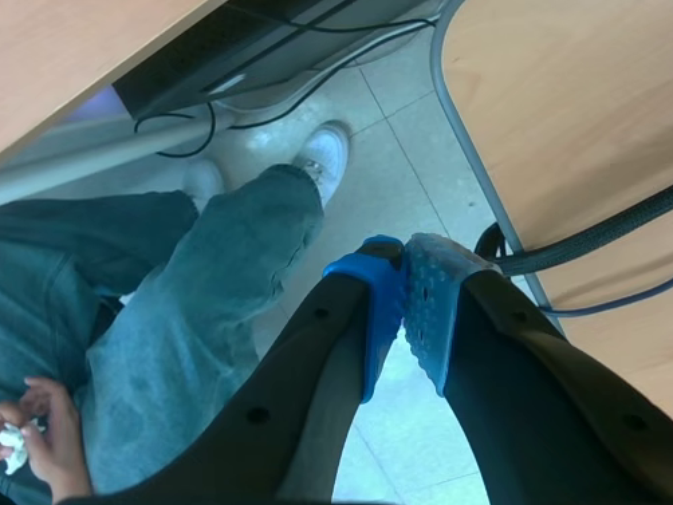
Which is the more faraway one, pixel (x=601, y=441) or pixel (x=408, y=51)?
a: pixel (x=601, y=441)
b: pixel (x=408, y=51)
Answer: b: pixel (x=408, y=51)
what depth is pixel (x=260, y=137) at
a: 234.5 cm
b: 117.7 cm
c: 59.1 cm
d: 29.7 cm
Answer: b: 117.7 cm
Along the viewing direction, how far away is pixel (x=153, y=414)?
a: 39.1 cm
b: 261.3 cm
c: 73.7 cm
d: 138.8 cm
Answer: c: 73.7 cm
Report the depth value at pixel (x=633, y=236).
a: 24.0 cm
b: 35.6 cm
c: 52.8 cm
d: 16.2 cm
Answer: b: 35.6 cm
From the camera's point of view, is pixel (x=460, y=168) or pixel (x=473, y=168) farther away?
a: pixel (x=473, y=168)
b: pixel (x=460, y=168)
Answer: b: pixel (x=460, y=168)
